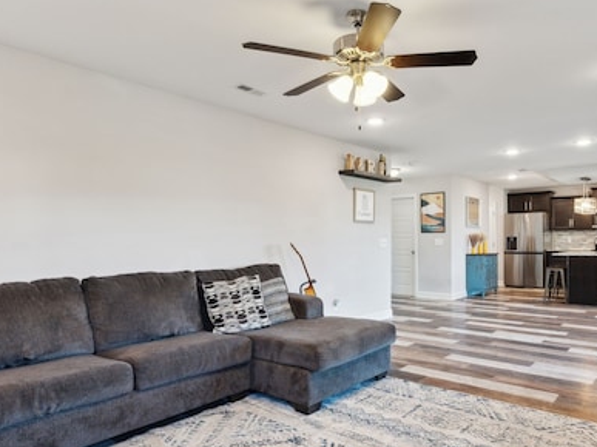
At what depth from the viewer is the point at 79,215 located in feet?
11.4

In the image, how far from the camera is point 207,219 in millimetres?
4197

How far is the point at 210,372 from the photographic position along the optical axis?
3.02 m

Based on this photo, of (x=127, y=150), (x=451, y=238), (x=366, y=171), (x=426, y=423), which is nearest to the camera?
(x=426, y=423)

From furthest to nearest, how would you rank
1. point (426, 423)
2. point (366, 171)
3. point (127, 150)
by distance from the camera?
point (366, 171)
point (127, 150)
point (426, 423)

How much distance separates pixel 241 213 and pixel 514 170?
5.38m

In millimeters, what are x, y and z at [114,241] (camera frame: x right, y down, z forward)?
(-1377, 149, 3637)

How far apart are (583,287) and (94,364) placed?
734 centimetres

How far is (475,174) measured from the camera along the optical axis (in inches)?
318

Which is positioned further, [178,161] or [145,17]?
[178,161]

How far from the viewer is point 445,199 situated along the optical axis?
8.01 meters

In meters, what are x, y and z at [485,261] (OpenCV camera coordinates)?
(3.76, 0.76, 8.40)

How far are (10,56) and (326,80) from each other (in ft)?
7.00

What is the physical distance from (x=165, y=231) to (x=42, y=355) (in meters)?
1.39

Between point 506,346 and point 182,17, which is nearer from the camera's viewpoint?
point 182,17

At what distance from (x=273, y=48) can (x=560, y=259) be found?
8.64 metres

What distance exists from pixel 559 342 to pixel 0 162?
5.19 m

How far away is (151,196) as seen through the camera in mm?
3856

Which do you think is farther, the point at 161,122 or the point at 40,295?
the point at 161,122

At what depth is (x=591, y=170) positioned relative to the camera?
23.9 feet

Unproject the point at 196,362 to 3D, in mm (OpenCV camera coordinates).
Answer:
(-635, 904, 2914)

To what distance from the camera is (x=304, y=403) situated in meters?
2.90

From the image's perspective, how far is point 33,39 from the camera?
10.3ft
